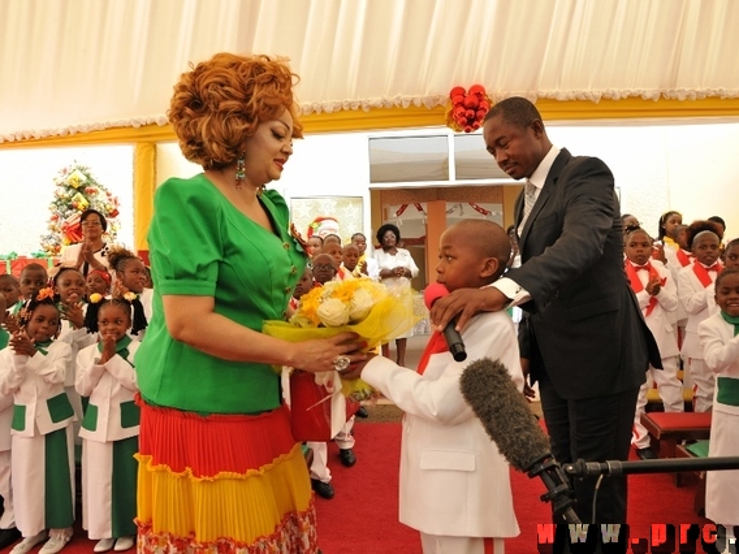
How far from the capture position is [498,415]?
1244 mm

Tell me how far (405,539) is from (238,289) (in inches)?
100

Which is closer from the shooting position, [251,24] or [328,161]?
[251,24]

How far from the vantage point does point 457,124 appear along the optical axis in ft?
23.5

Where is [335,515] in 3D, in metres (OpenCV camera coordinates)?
(-0.21, 1.44, 4.07)

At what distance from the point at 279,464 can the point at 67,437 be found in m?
2.59

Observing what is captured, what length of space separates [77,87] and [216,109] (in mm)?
6557

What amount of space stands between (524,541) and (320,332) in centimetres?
253

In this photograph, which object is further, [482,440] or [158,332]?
[482,440]

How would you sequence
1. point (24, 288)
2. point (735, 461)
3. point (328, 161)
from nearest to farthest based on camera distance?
point (735, 461), point (24, 288), point (328, 161)

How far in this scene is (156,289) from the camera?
1642 mm

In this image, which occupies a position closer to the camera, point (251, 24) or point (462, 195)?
point (251, 24)

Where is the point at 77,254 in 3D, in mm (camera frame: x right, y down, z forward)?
(-2390, -186, 5551)

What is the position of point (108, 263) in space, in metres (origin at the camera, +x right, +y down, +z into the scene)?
(-2.09, -0.11, 5.44)

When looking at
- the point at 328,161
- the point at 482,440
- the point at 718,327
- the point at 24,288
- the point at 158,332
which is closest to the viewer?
the point at 158,332

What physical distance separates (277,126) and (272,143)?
5 cm

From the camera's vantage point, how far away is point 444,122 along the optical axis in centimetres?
751

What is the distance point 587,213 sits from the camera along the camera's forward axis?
6.84 feet

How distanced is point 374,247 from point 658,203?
15.2 ft

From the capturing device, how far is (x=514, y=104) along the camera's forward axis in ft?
7.60

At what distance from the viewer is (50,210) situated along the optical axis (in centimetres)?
815

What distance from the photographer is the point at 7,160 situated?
905 cm

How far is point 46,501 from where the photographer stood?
373cm
